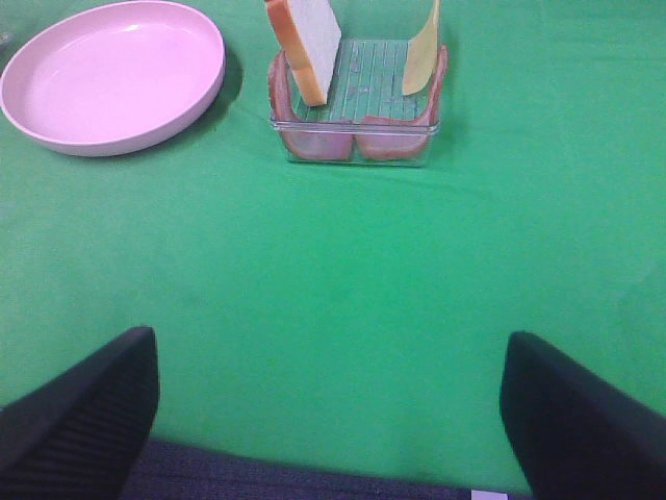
Determine the distance from point [351, 254] to point [67, 74]. [meters] Return JSON. -> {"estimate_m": 0.355}
closest to cam between point [67, 74] and point [249, 322]? Return JSON. -> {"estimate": "point [249, 322]"}
Is point [505, 165] farther from the camera than point [240, 102], or is it the other way around? Return JSON. -> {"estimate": "point [240, 102]"}
Which is farther away in this picture, point [351, 254] or point [583, 436]? Return JSON. -> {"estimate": "point [351, 254]"}
